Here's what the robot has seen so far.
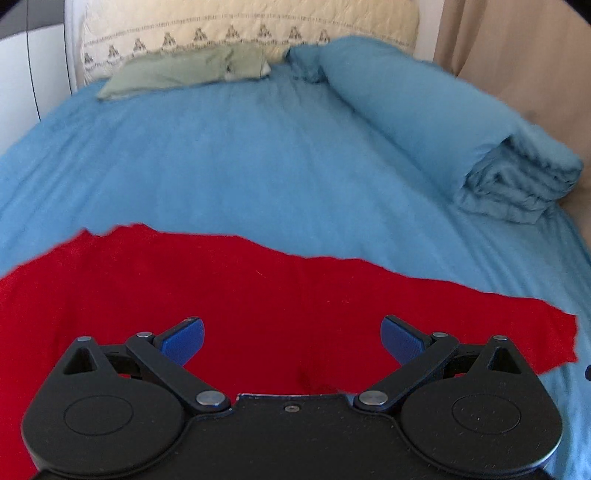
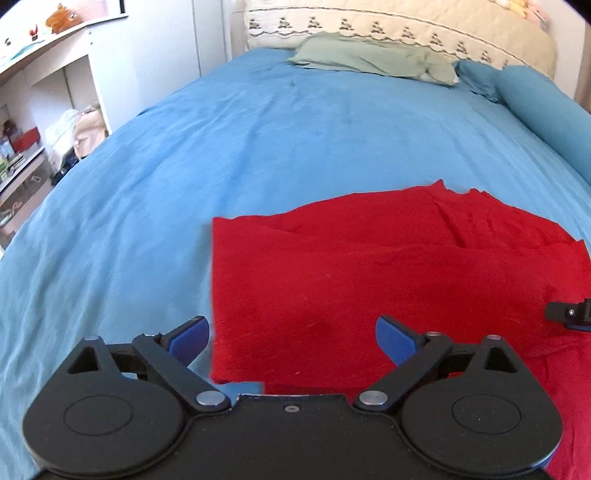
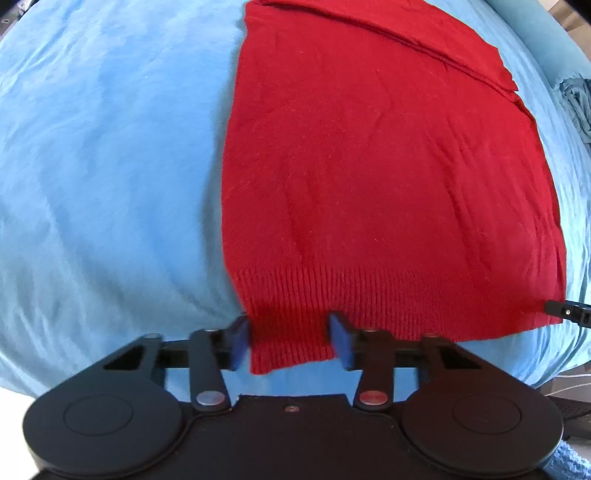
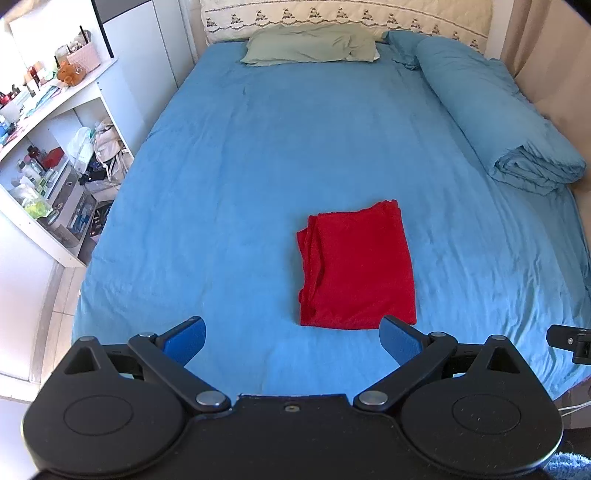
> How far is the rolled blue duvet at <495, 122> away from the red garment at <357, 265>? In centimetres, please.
Somewhere around 65.7 centimetres.
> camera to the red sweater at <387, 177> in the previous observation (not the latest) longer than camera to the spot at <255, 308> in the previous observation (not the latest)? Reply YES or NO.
YES
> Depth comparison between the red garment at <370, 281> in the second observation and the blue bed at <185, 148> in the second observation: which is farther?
The blue bed sits farther back.
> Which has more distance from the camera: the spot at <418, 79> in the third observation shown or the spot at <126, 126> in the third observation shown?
The spot at <418, 79> in the third observation shown is farther.
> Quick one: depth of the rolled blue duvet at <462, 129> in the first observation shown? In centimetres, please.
The rolled blue duvet at <462, 129> in the first observation shown sits about 35.3 centimetres away.
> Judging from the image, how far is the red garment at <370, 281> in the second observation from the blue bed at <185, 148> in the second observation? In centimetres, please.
Around 34.1 centimetres.
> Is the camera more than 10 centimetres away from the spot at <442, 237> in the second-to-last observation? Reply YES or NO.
YES
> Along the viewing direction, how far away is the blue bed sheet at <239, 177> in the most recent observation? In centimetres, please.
That's 70.6 centimetres.
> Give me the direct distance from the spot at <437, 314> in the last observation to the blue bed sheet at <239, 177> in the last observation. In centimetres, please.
My estimate is 58.7 centimetres.
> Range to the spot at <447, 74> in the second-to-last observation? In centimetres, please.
It's 24.3 centimetres away.
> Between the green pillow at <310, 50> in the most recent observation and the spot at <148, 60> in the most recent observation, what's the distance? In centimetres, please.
That's roughly 81.7 centimetres.
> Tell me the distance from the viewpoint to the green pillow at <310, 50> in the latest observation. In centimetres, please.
The depth is 104.1 centimetres.
